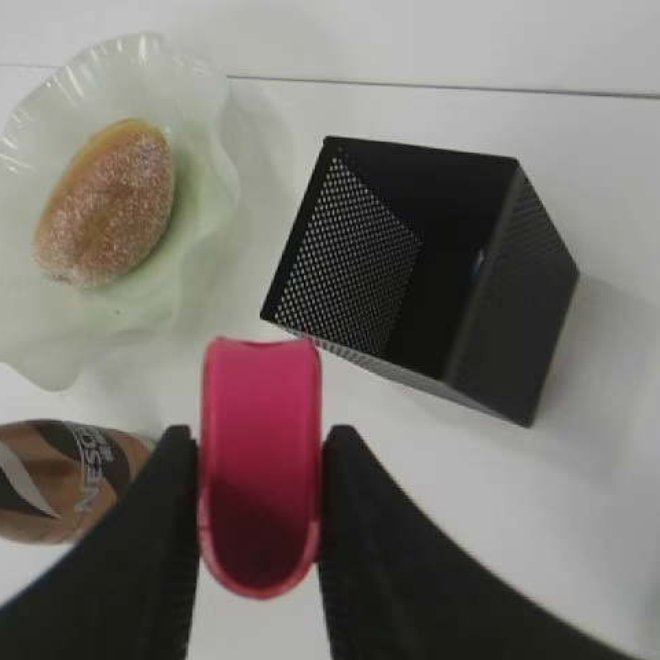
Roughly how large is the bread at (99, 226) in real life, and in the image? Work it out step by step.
Physical span ~ 10.8 cm
Opposite edges: (66, 282), (157, 130)
Apparent span = sqrt((157 - 66)**2 + (282 - 130)**2) = 177 px
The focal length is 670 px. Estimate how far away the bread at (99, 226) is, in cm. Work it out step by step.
Depth = focal length * physical span / apparent span = 670 * 10.8 / 177 = 40.9 cm
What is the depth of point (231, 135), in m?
0.423
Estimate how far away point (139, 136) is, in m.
0.397
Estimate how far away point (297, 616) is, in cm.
31.2
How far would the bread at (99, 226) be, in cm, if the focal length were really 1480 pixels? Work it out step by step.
Depth = focal length * physical span / apparent span = 1480 * 10.8 / 177 = 90.3 cm
